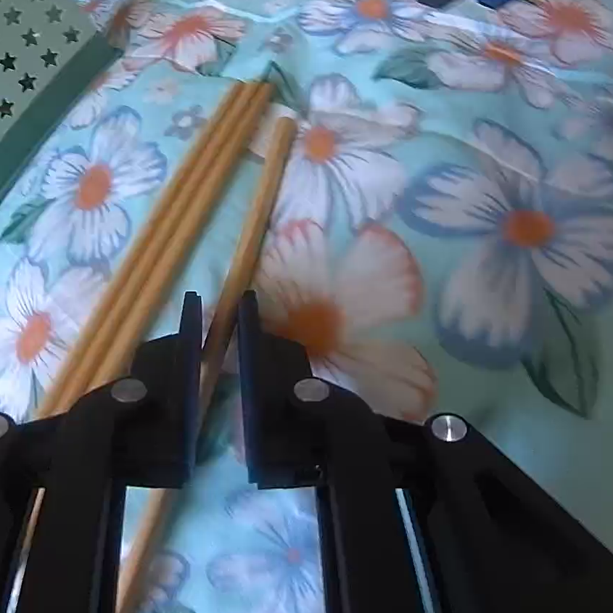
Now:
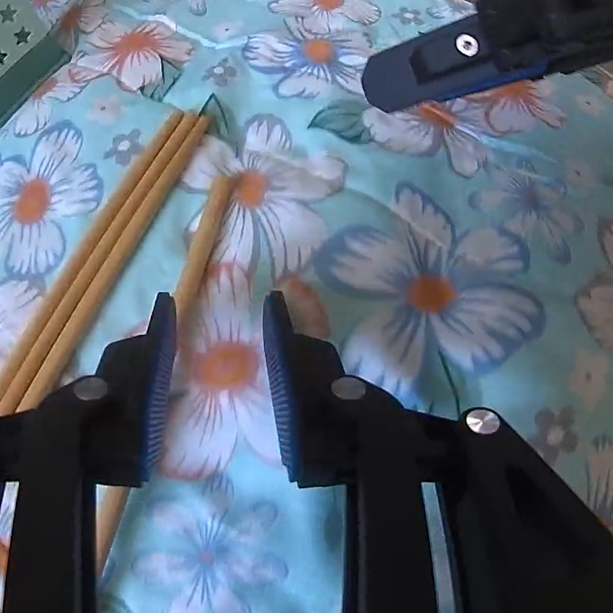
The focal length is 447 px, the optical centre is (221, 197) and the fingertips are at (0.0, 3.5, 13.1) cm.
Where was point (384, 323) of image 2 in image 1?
[481, 263]
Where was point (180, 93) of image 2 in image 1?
[237, 66]
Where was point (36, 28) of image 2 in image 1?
[85, 27]
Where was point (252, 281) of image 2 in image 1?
[330, 235]
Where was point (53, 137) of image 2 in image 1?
[111, 123]
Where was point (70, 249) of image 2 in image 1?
[135, 229]
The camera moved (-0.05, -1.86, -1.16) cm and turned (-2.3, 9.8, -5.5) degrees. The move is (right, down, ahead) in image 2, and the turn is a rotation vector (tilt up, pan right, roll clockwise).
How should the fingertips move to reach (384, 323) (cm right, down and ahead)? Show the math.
In image 1: (481, 263)
Lens distortion: significant, but it mostly cancels in the depth
Corrected for the turn = (481, 263) rotated by (2.3, -9.8, 5.5) degrees = (380, 259)
Parallax in y = 259 - 323 = -64 px
Pixels from centre = 259 - 197 = 62 px
Depth = (focal length * move down - pixels from centre * move ahead) / parallax = (447 * (-1.86) - 62 * (-1.16)) / (-64) = (-831.42 - (-71.92)) / (-64) = -759.5 / (-64) = 11.9 cm
Right of the camera ~ 4.7 cm
Down from the camera ~ 3.6 cm
From the fingertips = (right, down, depth) - fingertips = (4.7, 3.6, 11.9) - (0.0, 3.5, 13.1) = (4.7, 0.1, -1.2) cm
Would closing now pinch that exact spot? maybe
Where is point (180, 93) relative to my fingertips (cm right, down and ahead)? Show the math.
In image 1: (237, 66)
Lens distortion: small
Corrected for the turn = (237, 66) rotated by (2.3, -9.8, 5.5) degrees = (174, 44)
Parallax in y = 44 - 93 = -49 px
Pixels from centre = 44 - 197 = -153 px
Depth = (focal length * move down - pixels from centre * move ahead) / parallax = (447 * (-1.86) - (-153) * (-1.16)) / (-49) = (-831.42 - 177.48) / (-49) = -1008.9 / (-49) = 20.6 cm
Right of the camera = (x - centre x) * depth / focal length = (180 - 221) * 20.6 / 447 = -1.9 cm
Down from the camera = (y - centre y) * depth / focal length = (93 - 197) * 20.6 / 447 = -4.8 cm
From the fingertips = (right, down, depth) - fingertips = (-1.9, -4.8, 20.6) - (0.0, 3.5, 13.1) = (-1.9, -8.3, 7.5) cm
Would closing now pinch that exact spot? no
